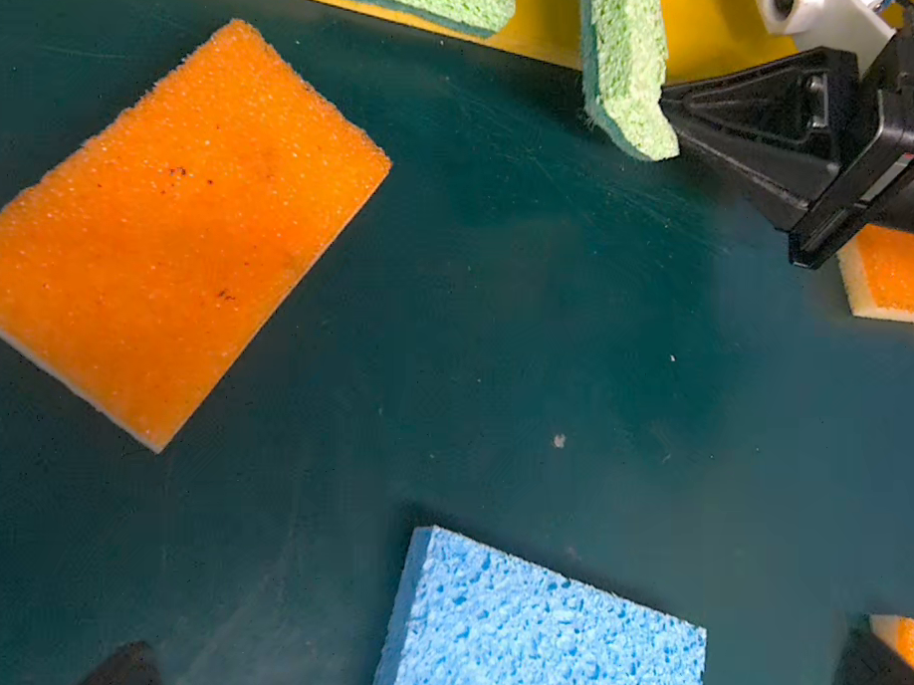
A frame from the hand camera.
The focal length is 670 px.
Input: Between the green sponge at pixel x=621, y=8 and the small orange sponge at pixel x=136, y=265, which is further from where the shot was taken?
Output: The green sponge
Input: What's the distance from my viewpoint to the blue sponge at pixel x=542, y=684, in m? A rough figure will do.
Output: 0.21 m
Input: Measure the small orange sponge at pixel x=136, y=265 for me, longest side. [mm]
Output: 109 mm
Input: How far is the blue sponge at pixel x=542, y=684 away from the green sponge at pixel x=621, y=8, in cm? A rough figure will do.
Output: 22 cm
